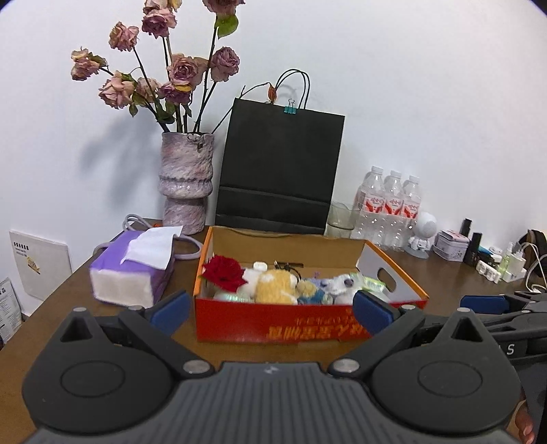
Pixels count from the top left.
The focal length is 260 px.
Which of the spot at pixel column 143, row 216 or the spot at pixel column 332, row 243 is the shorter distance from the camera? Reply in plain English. Between the spot at pixel column 143, row 216 and the spot at pixel column 332, row 243, the one that comes first in depth is the spot at pixel column 332, row 243.
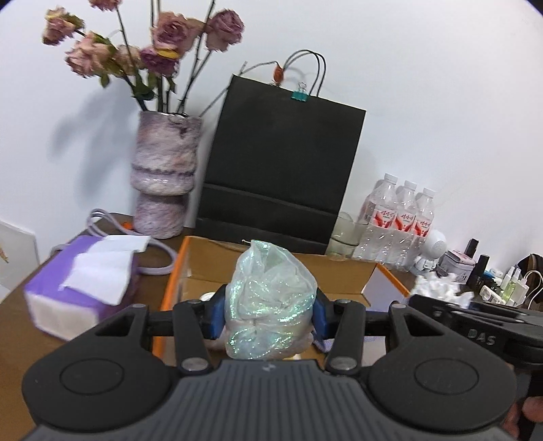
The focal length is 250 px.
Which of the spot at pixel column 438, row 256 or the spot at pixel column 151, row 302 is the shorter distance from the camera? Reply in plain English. Between the spot at pixel column 438, row 256 and the spot at pixel column 151, row 302, the one that comes first in depth is the spot at pixel column 151, row 302.
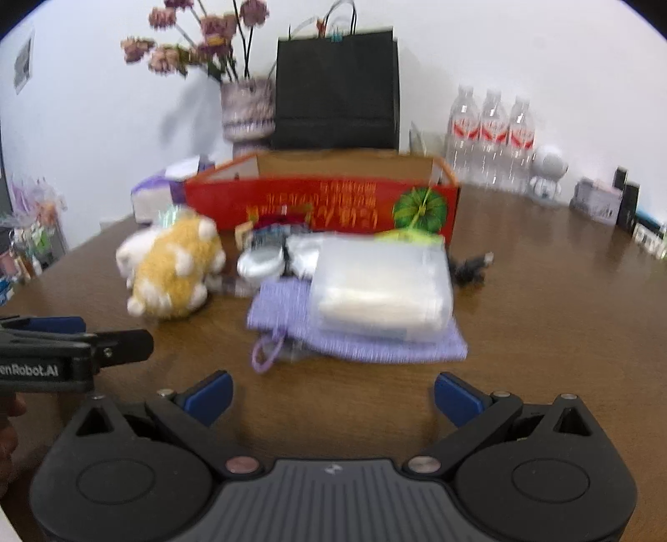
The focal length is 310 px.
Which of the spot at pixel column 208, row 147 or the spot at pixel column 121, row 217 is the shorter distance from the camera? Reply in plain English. Between the spot at pixel column 208, row 147 and the spot at pixel column 121, row 217, the one that comes first in depth is the spot at pixel column 208, row 147.
